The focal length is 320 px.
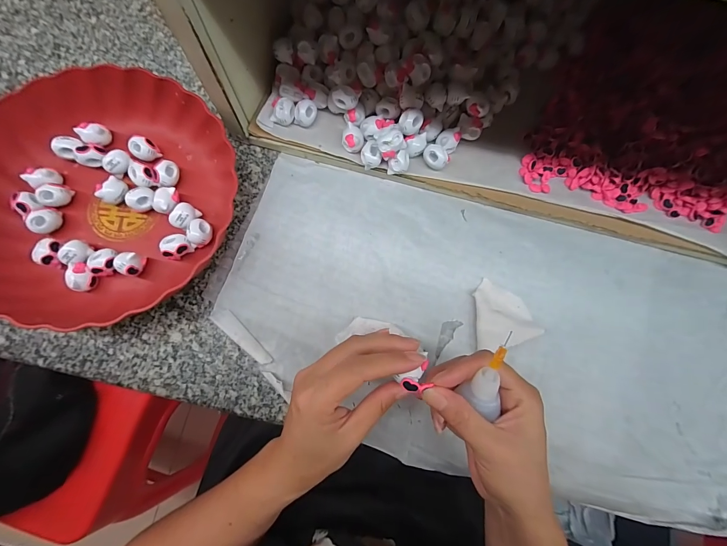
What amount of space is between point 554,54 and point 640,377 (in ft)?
1.127

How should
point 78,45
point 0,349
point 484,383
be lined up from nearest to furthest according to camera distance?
point 484,383
point 0,349
point 78,45

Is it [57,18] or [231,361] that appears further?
[57,18]

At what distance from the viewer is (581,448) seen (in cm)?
29.1

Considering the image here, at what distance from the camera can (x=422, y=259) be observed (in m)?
0.323

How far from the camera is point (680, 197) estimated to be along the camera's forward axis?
32.9 cm

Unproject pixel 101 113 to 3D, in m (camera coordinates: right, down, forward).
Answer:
(-0.271, -0.164, 0.332)

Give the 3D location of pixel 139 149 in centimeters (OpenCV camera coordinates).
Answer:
(-22.3, -12.3, 32.0)

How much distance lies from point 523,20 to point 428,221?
0.235 meters

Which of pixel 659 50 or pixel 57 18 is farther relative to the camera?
pixel 57 18

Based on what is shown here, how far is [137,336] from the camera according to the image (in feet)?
0.988

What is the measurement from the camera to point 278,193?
330mm

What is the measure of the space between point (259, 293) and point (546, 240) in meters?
0.297

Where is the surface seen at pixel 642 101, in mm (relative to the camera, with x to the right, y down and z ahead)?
(280, -172, 323)

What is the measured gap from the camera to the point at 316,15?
1.067 feet

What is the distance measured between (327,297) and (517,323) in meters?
0.184

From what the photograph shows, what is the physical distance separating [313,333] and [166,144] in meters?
0.254

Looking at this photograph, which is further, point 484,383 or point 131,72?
point 131,72

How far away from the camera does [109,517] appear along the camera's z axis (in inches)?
20.73

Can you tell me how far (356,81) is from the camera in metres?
0.329

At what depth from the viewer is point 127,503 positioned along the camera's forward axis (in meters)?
0.554

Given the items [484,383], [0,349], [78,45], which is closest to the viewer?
[484,383]

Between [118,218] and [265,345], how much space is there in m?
0.197
